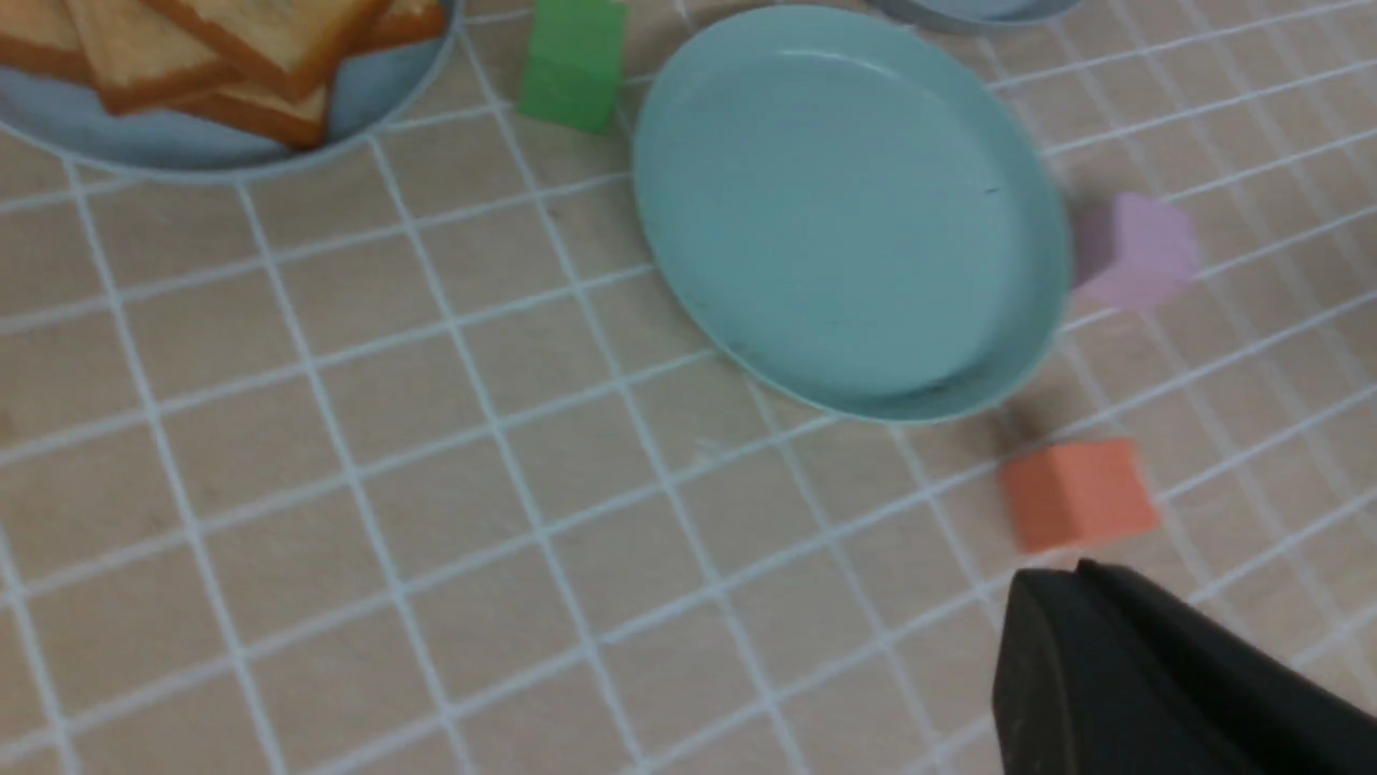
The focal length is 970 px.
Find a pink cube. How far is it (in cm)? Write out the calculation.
Pixel: (1135, 238)
Opposite edges: (1076, 251), (1197, 251)
Size in the image = 1197 - 1076 = 121 px
Actual size ~ 5.1 cm
Depth = focal length * actual size / size in the image = 970 * 5.1 / 121 = 40.9 cm
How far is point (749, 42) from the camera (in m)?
0.421
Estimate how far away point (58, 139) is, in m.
0.313
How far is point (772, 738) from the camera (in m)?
0.312
